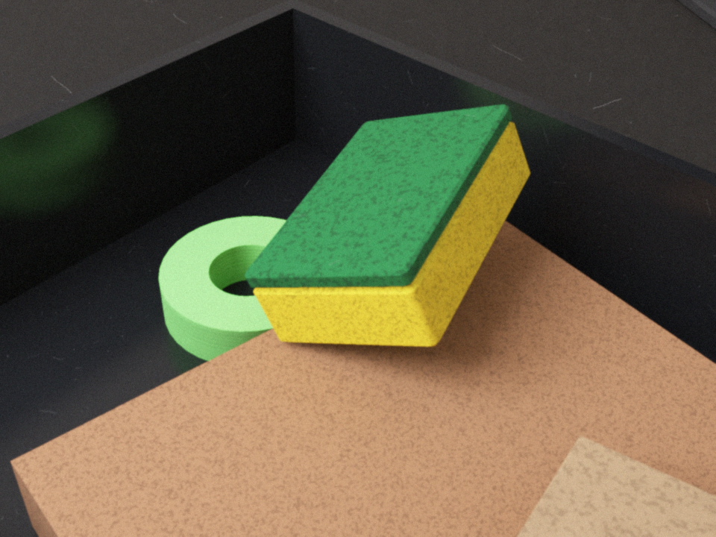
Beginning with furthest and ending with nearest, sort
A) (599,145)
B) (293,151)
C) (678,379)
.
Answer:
(293,151) → (599,145) → (678,379)

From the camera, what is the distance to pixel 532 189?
39.5 centimetres

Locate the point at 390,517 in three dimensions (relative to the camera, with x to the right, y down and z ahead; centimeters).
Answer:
(0.9, 7.2, 27.0)

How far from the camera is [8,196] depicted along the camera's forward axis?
364 mm

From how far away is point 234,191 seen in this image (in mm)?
450

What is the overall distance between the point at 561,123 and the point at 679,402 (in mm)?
120

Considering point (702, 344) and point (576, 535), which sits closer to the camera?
point (576, 535)

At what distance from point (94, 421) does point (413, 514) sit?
0.104m

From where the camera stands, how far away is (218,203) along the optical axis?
0.443 metres

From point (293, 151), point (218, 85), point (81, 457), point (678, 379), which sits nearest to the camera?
point (81, 457)

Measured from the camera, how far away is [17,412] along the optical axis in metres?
0.342

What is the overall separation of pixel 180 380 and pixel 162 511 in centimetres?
5.1

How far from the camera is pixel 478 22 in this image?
1.979 ft

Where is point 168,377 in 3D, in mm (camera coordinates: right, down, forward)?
(-72, 41, 357)

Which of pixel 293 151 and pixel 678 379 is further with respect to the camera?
pixel 293 151

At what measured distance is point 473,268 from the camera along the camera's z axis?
310 millimetres

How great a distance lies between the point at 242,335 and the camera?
351 millimetres

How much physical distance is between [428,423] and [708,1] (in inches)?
17.15

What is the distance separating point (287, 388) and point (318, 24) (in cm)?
19.8

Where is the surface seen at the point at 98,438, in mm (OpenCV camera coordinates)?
(-80, 52, 290)

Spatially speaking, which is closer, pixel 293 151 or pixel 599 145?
pixel 599 145

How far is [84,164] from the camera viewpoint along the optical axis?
1.265 ft

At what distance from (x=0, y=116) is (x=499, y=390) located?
12.96 inches
